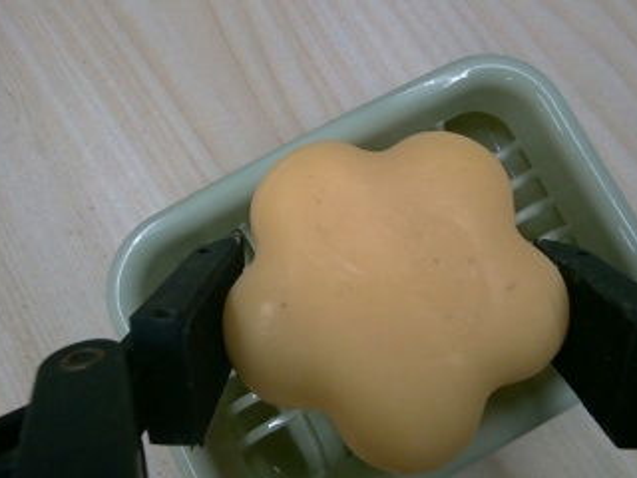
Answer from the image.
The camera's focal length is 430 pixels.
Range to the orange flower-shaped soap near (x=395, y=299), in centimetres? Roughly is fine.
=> I'd say 7 centimetres.
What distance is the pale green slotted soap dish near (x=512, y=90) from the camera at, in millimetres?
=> I'd say 107 millimetres.
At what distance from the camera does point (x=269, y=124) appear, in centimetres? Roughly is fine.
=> Around 14 centimetres.
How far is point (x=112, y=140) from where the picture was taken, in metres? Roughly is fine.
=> Somewhere near 0.14 metres.
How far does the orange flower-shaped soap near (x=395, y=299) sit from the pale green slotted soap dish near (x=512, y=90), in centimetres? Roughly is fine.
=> Around 7 centimetres.
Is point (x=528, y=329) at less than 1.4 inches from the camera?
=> no
